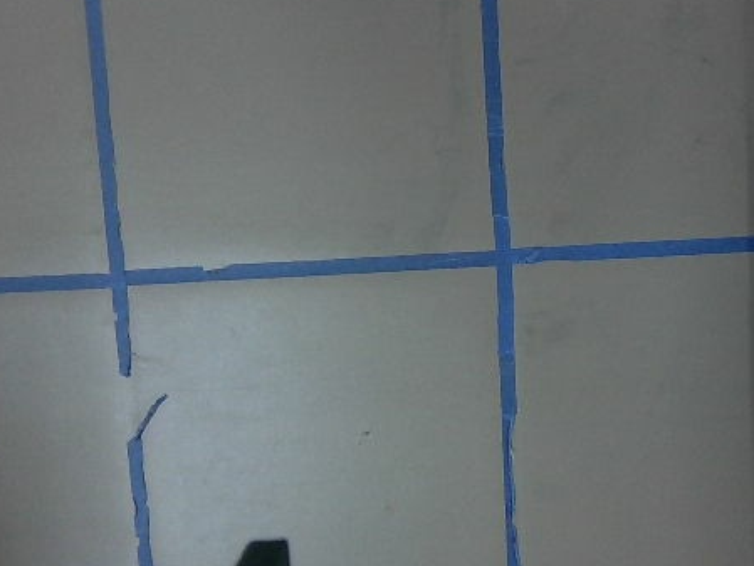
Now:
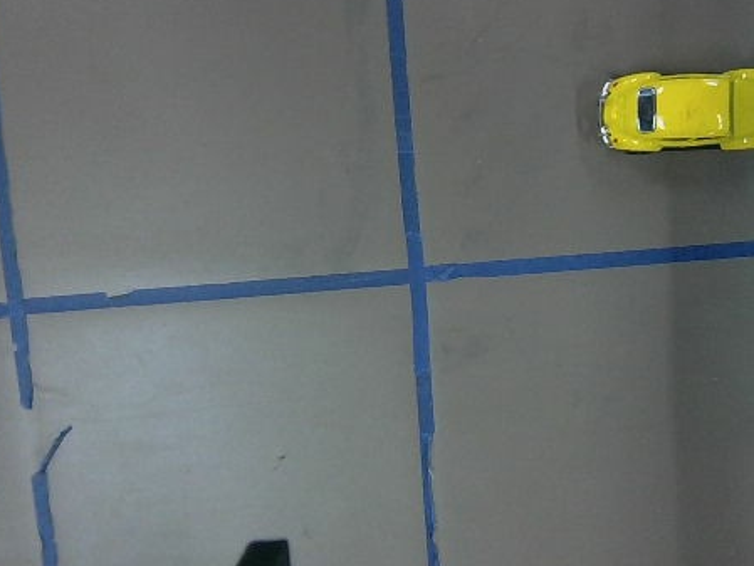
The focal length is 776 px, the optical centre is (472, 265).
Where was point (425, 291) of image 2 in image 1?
[511, 273]
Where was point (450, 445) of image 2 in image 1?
[531, 428]
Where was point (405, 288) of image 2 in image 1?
[491, 269]
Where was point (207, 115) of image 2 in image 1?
[304, 96]
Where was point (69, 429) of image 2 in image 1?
[164, 397]
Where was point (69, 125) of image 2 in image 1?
[173, 104]
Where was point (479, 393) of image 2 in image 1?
[561, 377]
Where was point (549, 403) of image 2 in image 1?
[632, 390]
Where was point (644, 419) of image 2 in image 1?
[727, 408]
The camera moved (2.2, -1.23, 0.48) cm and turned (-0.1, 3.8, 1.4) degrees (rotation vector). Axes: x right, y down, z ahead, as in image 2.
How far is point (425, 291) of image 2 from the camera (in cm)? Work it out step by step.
In image 1: (511, 273)
Lens distortion: small
Without the rotation = (511, 273) rotated by (0.1, -3.8, -1.4) degrees = (460, 271)
Shift in x = 460 − 425 = 35 px
Pixels from centre = 460 − 472 = -12 px
Depth = (focal length × move right − pixels from centre × move ahead) / shift = (776 × 2.2 − (-12) × 0.48) / 35 = (1707.2 − (-5.76)) / 35 = 1712.96 / 35 = 48.9 cm
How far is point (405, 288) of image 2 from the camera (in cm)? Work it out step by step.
In image 1: (491, 269)
Lens distortion: small
Without the rotation = (491, 269) rotated by (0.1, -3.8, -1.4) degrees = (440, 268)
Shift in x = 440 − 405 = 35 px
Pixels from centre = 440 − 472 = -32 px
Depth = (focal length × move right − pixels from centre × move ahead) / shift = (776 × 2.2 − (-32) × 0.48) / 35 = (1707.2 − (-15.36)) / 35 = 1722.56 / 35 = 49.2 cm
